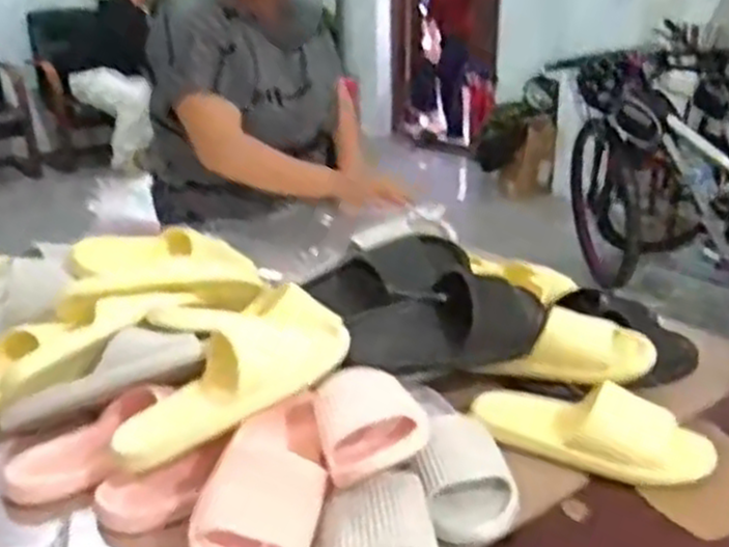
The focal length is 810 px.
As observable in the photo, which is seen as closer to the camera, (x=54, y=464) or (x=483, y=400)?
(x=54, y=464)

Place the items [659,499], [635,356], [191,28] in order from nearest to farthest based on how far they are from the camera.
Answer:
1. [659,499]
2. [635,356]
3. [191,28]

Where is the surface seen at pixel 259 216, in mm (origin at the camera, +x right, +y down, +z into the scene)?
(-200, -109, 1565)

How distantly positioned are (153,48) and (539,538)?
3.914 feet

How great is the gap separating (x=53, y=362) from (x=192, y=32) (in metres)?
0.82

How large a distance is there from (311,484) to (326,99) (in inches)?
45.14

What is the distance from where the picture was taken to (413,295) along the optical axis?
3.414 ft

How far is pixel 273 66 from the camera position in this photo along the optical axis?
163.0 cm

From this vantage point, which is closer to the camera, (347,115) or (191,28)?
(191,28)

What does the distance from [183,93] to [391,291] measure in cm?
72.2

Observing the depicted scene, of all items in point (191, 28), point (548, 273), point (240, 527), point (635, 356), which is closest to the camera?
point (240, 527)

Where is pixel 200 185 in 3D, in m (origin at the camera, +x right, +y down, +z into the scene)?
(-0.315, -0.170, 1.580)

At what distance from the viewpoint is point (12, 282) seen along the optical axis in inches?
46.43

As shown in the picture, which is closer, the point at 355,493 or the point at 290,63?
the point at 355,493

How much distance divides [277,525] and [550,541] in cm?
26.4

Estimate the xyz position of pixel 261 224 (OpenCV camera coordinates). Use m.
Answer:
(-0.196, -0.093, 1.568)

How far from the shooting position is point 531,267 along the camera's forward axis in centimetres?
123.5

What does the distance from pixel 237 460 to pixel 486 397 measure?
33.6 centimetres

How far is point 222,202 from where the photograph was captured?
156.7 cm

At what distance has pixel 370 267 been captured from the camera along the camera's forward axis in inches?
41.97

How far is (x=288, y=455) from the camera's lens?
2.500ft

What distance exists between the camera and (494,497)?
79.6 cm

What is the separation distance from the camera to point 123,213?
2.37m
